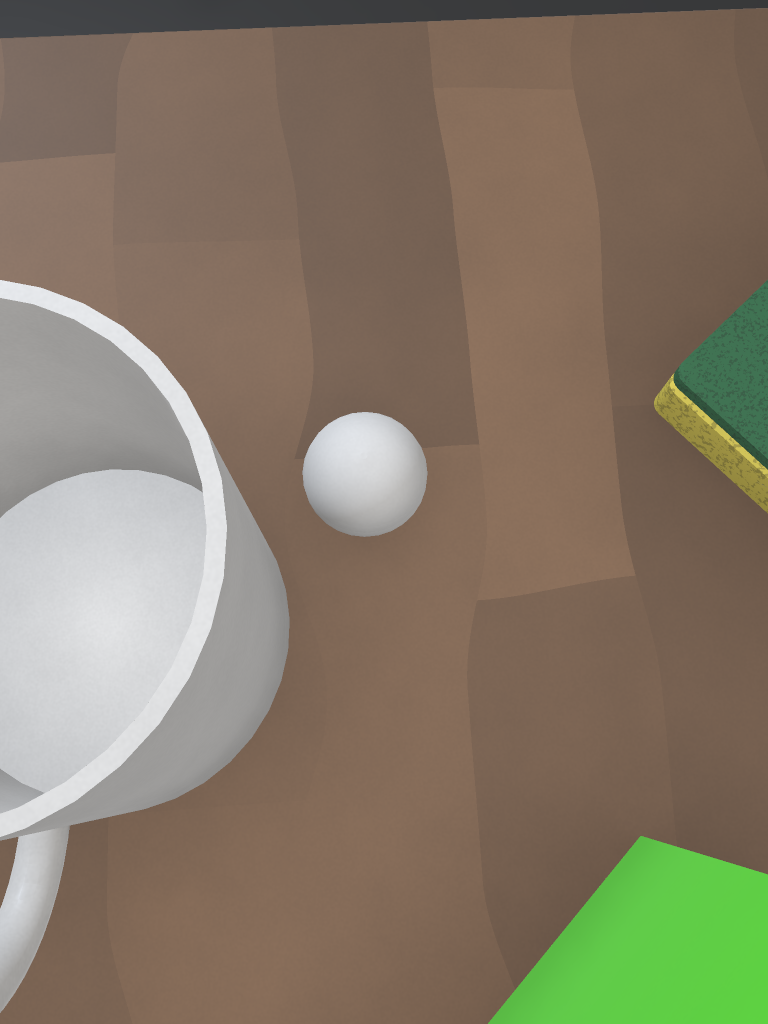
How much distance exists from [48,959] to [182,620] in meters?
0.08

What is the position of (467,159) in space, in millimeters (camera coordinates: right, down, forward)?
(23, -99, 270)

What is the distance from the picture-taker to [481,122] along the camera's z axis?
273 millimetres

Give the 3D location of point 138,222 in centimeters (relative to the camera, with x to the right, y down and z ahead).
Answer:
(-6.8, -8.0, 26.5)

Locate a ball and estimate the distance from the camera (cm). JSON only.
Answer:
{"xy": [365, 474], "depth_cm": 21.6}

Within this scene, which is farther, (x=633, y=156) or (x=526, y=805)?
(x=633, y=156)

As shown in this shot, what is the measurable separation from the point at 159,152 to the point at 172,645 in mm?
139

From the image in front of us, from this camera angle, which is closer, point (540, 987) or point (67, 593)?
point (540, 987)

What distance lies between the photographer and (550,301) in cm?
25.9

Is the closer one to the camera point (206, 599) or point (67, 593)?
point (206, 599)

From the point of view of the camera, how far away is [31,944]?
189 millimetres

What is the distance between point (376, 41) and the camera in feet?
0.92

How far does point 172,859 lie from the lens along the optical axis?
0.22 m

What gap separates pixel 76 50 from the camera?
0.913 ft

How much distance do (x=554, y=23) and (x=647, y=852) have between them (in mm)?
229

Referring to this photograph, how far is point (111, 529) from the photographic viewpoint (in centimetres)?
23.9

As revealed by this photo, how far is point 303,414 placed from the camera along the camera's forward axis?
0.823ft

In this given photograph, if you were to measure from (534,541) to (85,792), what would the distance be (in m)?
0.14
